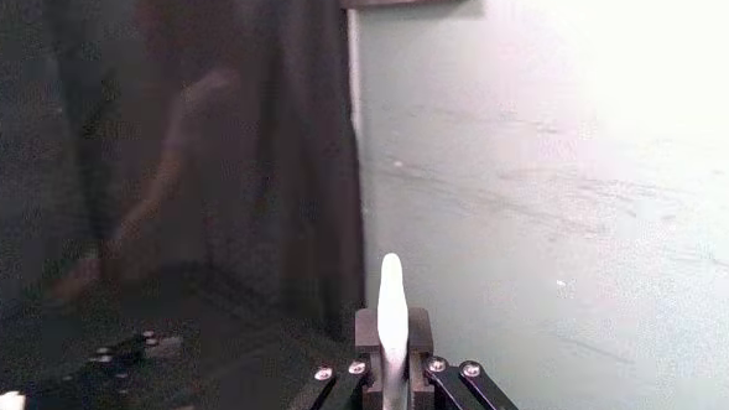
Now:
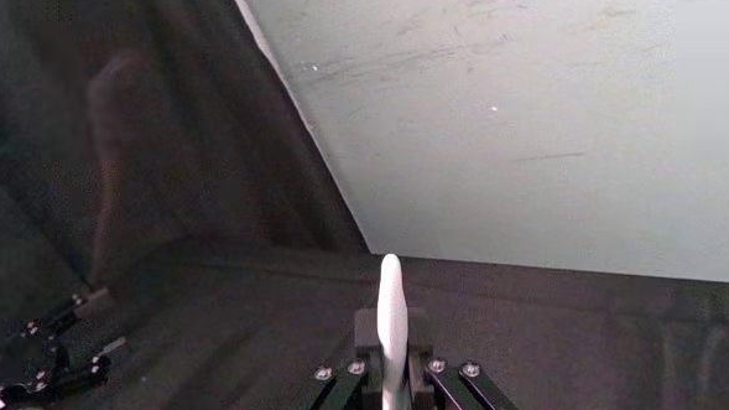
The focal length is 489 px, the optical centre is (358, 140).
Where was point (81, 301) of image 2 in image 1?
[153, 342]
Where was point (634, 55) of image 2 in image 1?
[719, 304]
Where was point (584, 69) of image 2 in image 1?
[664, 293]
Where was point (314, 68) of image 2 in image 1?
[398, 164]
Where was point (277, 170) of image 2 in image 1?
[318, 235]
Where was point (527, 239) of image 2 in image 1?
[533, 409]
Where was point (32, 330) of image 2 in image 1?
[103, 357]
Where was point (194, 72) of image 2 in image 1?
[287, 118]
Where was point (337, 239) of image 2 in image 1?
[343, 322]
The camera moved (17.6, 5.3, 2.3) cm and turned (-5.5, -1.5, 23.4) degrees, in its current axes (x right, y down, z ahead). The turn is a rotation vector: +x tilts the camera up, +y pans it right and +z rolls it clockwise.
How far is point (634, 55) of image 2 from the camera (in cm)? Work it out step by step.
In image 1: (719, 304)
Lens distortion: small
Without the rotation = (719, 304) rotated by (5.5, 1.5, -23.4) degrees = (761, 99)
Shift in x = 761 − 634 = 127 px
Pixels from centre = 761 − 358 = 403 px
Depth = (focal length × move right − pixels from centre × move ahead) ÷ shift = (489 × 17.6 − 403 × 2.3) ÷ 127 = (8606.4 − 926.9) ÷ 127 = 7679.5 ÷ 127 = 60.5 cm
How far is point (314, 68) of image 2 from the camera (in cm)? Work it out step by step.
In image 1: (398, 164)
Lens distortion: small
Without the rotation = (398, 164) rotated by (5.5, 1.5, -23.4) degrees = (407, 98)
Shift in x = 407 − 314 = 93 px
Pixels from centre = 407 − 358 = 49 px
Depth = (focal length × move right − pixels from centre × move ahead) ÷ shift = (489 × 17.6 − 49 × 2.3) ÷ 93 = (8606.4 − 112.7) ÷ 93 = 8493.7 ÷ 93 = 91.3 cm
